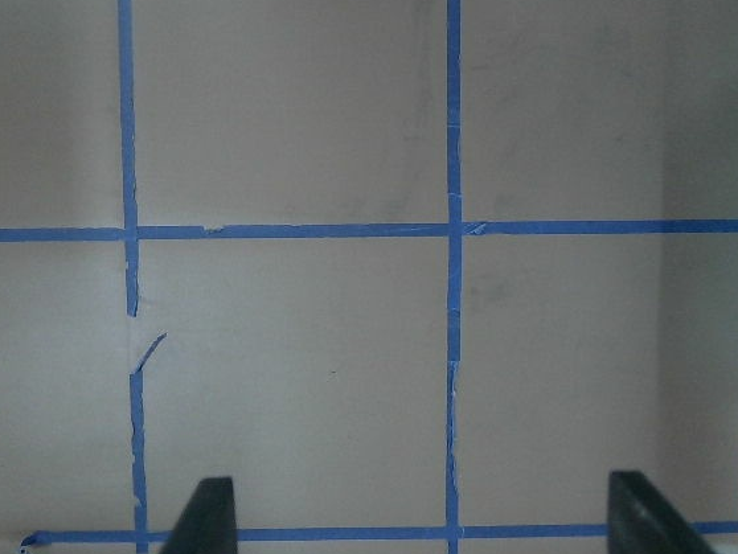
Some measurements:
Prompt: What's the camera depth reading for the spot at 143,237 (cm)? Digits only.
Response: 47.0

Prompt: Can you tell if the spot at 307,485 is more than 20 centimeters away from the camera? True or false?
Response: true

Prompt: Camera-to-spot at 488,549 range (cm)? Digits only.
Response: 49.7

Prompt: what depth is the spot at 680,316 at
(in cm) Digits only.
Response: 47.7

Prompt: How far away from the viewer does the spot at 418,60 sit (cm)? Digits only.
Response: 45.6

